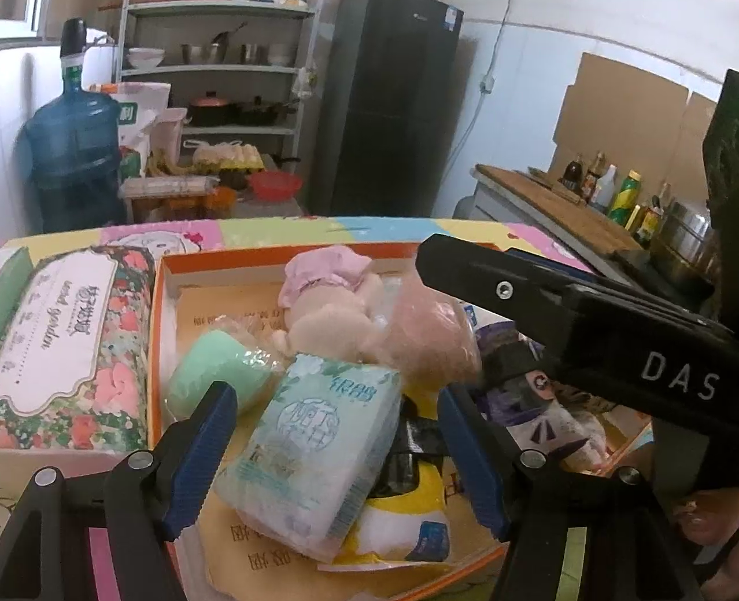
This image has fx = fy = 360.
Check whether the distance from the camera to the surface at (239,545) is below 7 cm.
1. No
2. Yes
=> 1
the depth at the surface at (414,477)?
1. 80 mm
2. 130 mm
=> 2
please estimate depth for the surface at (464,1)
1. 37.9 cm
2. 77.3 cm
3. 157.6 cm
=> 3
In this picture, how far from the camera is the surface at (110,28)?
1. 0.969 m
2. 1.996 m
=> 1
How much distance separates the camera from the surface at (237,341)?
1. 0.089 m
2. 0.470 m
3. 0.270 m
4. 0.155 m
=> 4
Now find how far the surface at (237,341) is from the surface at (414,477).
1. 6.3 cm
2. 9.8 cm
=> 2
